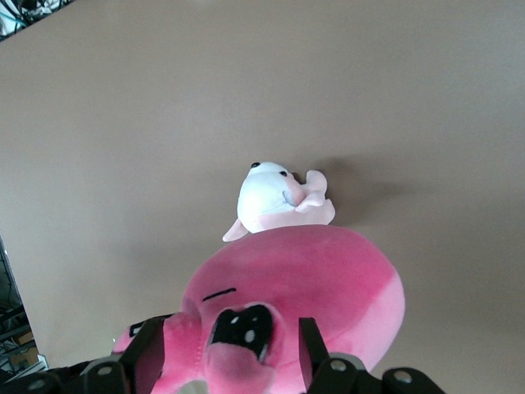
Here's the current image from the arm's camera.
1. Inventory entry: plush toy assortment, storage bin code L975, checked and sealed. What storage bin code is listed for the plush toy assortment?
L975
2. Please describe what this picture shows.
A small white plush toy with pink cheeks rests on top of a larger pink plush toy between black gripper fingers, with a plain beige-grey surface behind them.
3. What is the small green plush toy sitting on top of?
It's white, not green, and sits on a pink plush toy.
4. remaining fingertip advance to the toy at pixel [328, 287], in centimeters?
1.0 cm.
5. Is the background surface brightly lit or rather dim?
Rather dim
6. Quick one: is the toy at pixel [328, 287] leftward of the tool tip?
No.
